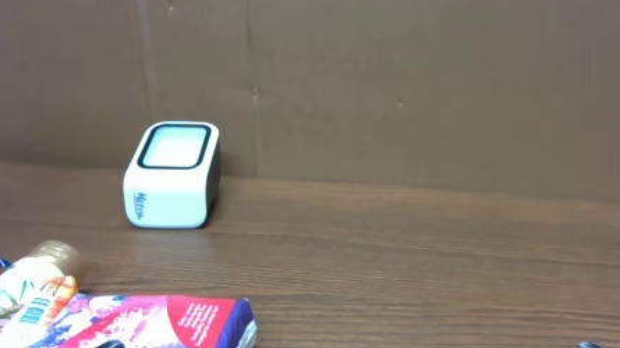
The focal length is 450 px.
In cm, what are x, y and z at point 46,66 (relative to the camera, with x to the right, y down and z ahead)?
(-34.6, -14.1, 63.3)

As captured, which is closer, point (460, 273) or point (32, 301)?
point (32, 301)

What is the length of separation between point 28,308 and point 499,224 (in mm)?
462

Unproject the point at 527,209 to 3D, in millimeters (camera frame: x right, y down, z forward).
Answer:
(276, 45, 550)

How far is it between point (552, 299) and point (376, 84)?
32.2 centimetres

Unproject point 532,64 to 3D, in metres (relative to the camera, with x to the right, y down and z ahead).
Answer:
(0.269, -0.132, 0.531)

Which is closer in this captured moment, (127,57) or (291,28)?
(291,28)

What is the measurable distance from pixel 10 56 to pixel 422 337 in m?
0.63

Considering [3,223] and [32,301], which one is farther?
[3,223]

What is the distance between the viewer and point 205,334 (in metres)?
0.28

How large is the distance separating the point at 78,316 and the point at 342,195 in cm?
35.9

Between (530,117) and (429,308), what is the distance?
0.31 meters

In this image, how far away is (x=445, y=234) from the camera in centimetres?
49.7

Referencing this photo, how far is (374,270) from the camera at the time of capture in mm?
436

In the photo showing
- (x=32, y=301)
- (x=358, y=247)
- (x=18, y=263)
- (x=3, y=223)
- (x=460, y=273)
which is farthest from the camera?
(x=3, y=223)

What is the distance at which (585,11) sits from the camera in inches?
19.63

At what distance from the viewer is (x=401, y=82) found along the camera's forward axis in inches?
22.24

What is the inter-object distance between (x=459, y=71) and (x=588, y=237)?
247 millimetres

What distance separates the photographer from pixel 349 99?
0.58 m

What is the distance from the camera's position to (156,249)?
47.4cm

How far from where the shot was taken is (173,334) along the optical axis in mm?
277

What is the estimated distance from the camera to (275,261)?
45.4 centimetres

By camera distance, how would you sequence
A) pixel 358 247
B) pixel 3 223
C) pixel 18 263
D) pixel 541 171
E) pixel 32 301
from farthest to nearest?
pixel 541 171, pixel 3 223, pixel 358 247, pixel 18 263, pixel 32 301
